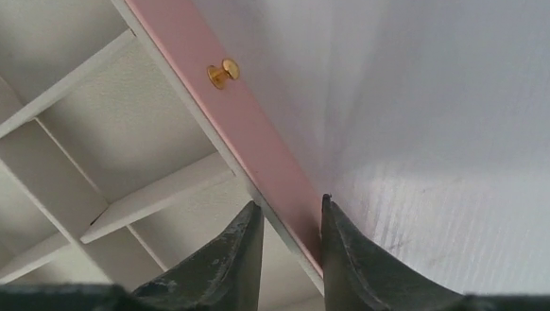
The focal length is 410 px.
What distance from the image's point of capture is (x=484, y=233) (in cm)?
15.3

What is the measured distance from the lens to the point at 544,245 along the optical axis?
0.489 feet

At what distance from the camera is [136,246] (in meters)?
0.18

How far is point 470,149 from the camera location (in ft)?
0.46

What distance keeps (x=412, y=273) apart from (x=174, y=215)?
0.383 feet

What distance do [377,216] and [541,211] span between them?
0.196 ft

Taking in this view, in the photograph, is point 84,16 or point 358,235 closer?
point 358,235

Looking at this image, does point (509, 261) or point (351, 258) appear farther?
point (509, 261)

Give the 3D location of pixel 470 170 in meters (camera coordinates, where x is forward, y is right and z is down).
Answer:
(0.143, 0.070, 0.005)

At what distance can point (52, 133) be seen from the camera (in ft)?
0.56

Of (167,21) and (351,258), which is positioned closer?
(351,258)

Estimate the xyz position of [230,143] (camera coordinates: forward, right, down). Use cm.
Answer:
(12.2, -1.3, -0.4)

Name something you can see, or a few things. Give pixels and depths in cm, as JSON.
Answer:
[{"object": "tray", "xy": [204, 91], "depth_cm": 12.0}, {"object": "shiny gold stud", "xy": [223, 74], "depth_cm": 13.1}]

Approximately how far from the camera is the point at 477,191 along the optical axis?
0.14 meters

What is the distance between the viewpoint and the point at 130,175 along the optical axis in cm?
17.1

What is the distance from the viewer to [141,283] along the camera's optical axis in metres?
0.18

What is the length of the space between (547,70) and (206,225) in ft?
0.45

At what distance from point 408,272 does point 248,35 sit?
0.09 m
